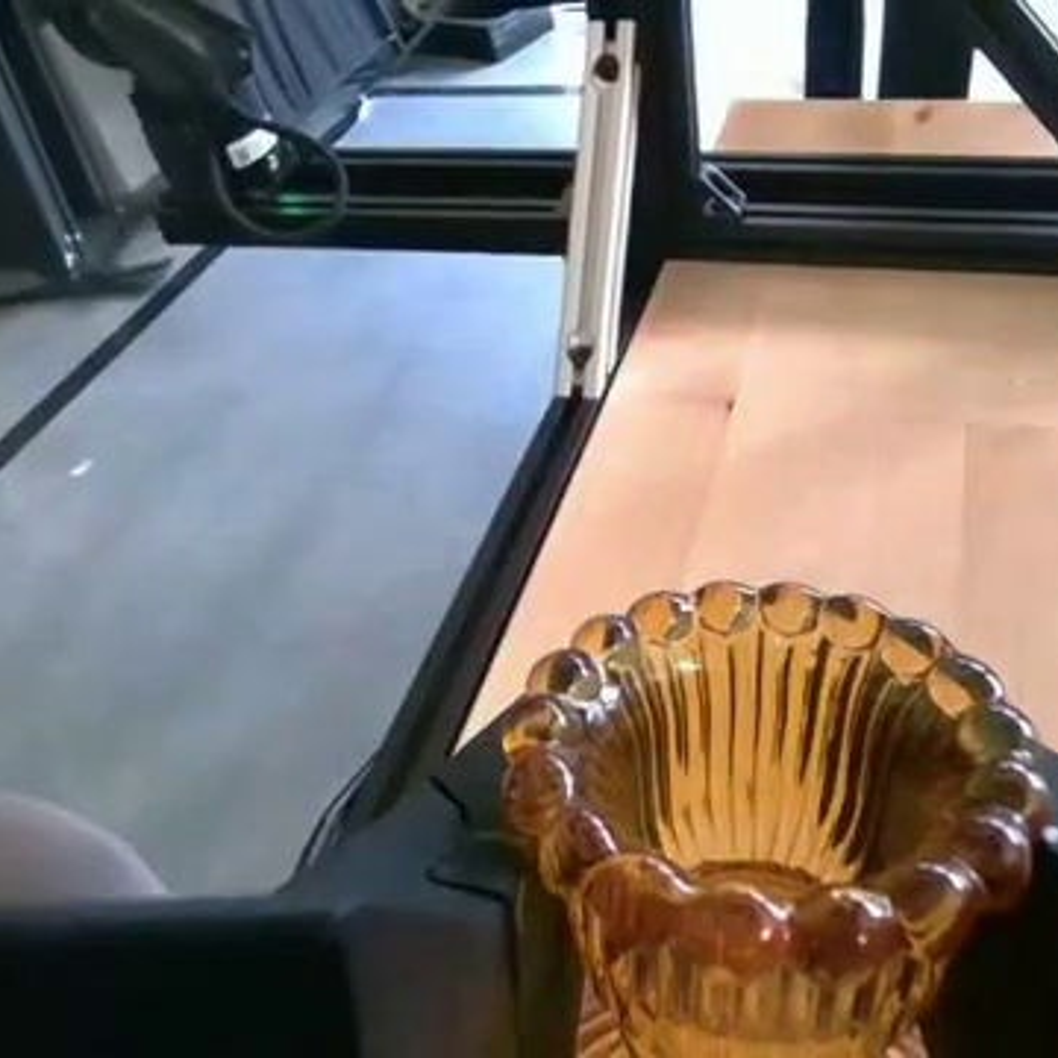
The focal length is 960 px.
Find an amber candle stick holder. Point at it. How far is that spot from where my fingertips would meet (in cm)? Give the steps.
Where the fingertips would meet: pixel (744, 695), depth: about 10.9 cm
Amber candle stick holder: pixel (780, 797), depth: about 10.0 cm
Forward = object depth - fingertip depth = 10.0 - 10.9 = -0.9 cm
Right of the fingertips: about 0.3 cm
Down from the fingertips: about 0.9 cm
Distance = sqrt(forward^2 + right^2 + down^2) = sqrt((-0.9)^2 + 0.3^2 + 0.9^2) = 1.3 cm
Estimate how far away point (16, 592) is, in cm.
154.7
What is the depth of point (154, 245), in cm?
238.6
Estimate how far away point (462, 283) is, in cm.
209.7
